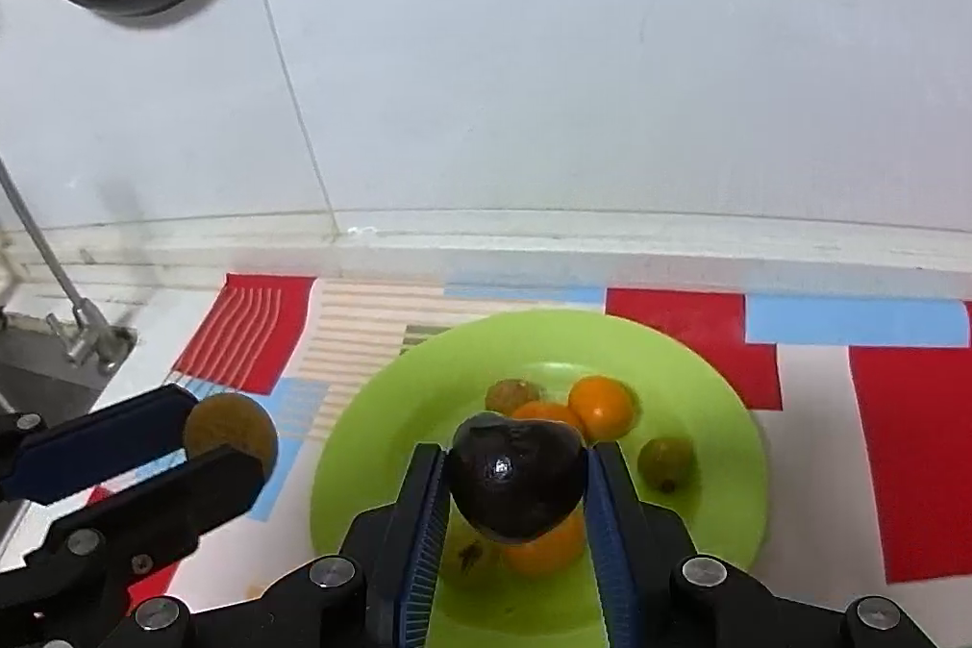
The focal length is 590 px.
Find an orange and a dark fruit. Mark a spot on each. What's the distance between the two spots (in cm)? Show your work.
Orange: pixel (605, 405), depth ~ 27.9 cm
Dark fruit: pixel (514, 474), depth ~ 10.9 cm
Offset across the image ~ 4.6 cm
Depth offset = 27.9 - 10.9 = 17.0 cm
Total distance = sqrt(offset across the image**2 + depth offset**2) = sqrt(4.6**2 + 17.0**2) = 17.6 cm
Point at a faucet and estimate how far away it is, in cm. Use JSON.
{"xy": [103, 339], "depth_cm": 40.6}
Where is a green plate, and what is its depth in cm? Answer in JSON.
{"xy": [519, 639], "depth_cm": 21.5}
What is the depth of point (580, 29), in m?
0.276
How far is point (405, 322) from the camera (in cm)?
37.7
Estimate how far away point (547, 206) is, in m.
0.356
